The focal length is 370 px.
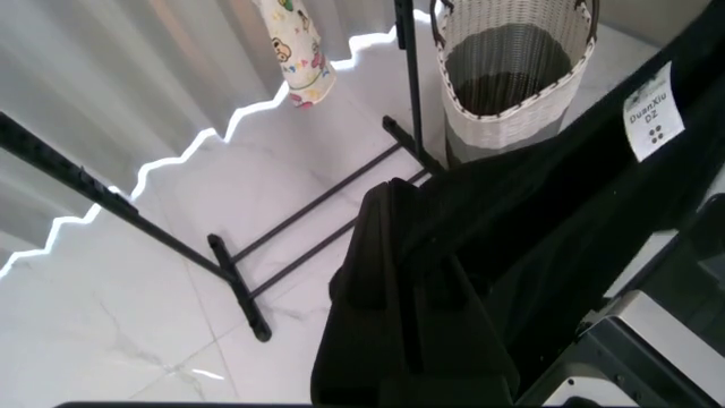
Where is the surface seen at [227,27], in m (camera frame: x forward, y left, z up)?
(1.171, 0.418, 0.567)

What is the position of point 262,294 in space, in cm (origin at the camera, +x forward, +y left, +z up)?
(109.2, 28.4, -26.1)

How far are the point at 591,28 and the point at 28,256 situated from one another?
70.48 inches

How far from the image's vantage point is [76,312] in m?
1.165

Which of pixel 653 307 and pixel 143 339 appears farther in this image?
pixel 143 339

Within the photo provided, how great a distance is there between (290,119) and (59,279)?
0.955m

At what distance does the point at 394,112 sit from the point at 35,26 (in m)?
1.024

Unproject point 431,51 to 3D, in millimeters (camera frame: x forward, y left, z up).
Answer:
(1437, -282, 601)

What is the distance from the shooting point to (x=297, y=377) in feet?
3.162

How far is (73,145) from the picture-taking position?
1.145 metres

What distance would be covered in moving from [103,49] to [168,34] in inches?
6.89

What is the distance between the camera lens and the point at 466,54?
1064mm

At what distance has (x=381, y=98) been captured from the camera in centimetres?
138.1

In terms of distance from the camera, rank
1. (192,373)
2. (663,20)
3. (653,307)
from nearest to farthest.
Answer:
1. (653,307)
2. (192,373)
3. (663,20)

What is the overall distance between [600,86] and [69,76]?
5.344 feet

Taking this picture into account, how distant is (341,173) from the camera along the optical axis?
125.2cm

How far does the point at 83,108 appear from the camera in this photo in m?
1.097

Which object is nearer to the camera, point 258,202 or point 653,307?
point 653,307

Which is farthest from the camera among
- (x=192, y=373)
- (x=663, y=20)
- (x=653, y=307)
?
(x=663, y=20)

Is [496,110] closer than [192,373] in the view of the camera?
No

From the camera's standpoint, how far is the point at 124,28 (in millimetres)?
1013

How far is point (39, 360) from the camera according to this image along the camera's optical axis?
110.6 cm

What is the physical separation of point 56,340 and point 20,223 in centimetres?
41.1
